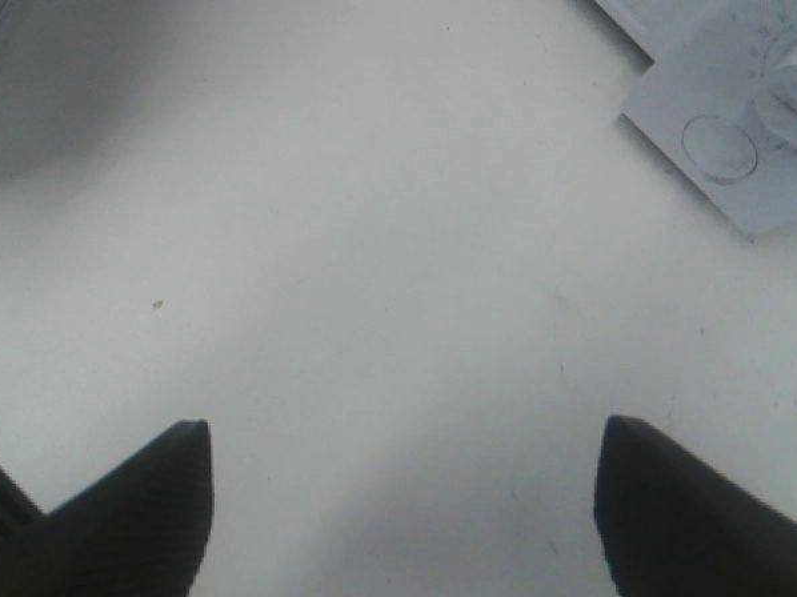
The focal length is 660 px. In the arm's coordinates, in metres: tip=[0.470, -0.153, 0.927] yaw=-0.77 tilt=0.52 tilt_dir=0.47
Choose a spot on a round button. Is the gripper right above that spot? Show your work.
Round button: at (719, 147)
Going straight down, the gripper lands at: (323, 413)
Offset right in the image ≈ 0.173 m
Offset up in the image ≈ 0.119 m
Image right, in the arm's axes = (cos(yaw), sin(yaw)) = (cos(-0.77), sin(-0.77)) = (0.718, -0.696)
Image up, in the arm's axes = (-sin(yaw), cos(yaw)) = (0.696, 0.718)
Move = offset right * image right + offset up * image up = 0.173 * (0.718, -0.696) + 0.119 * (0.696, 0.718) = (0.207, -0.035) m
Target = tip + move = (0.470, -0.153) + (0.207, -0.035) = (0.677, -0.188) m
Length of the move = sqrt(0.207^2 + (-0.035)^2) = 0.210 m
Lined up (within 0.02 m)? 0.210 >= 0.02, so no
